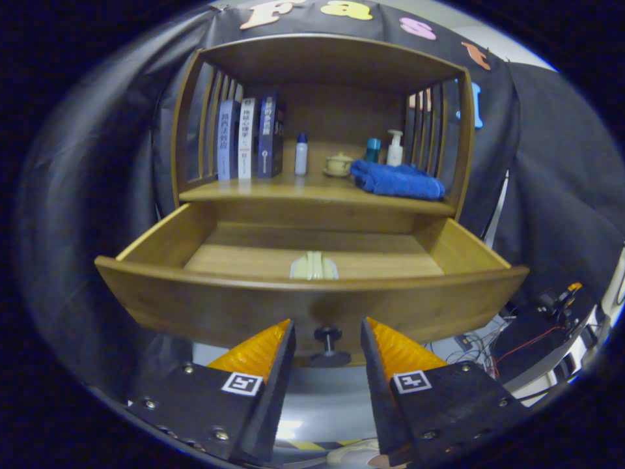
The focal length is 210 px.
Q: Judging from the image, how far is the wooden countertop at (274, 190) from the open drawer at (313, 306)?
A: 29.6 cm
Q: Quick one: depth of point (367, 232)?
A: 50.9 cm
Q: Guess how far the wooden countertop at (274, 190) is from the lens.
A: 38.6 cm
Q: How far apart, point to point, are point (361, 262) and point (206, 176)?
A: 40.9 cm
Q: Between point (206, 176) and the open drawer at (313, 306), which is nearer the lens?
A: The open drawer at (313, 306)
Q: Relative to the camera, is point (294, 282) farther off than point (265, 94)?
A: No
Q: farther from camera: point (424, 315) than point (310, 200)?
A: No
Q: So how far away from us is point (361, 262) in this picture?
A: 38.7 cm
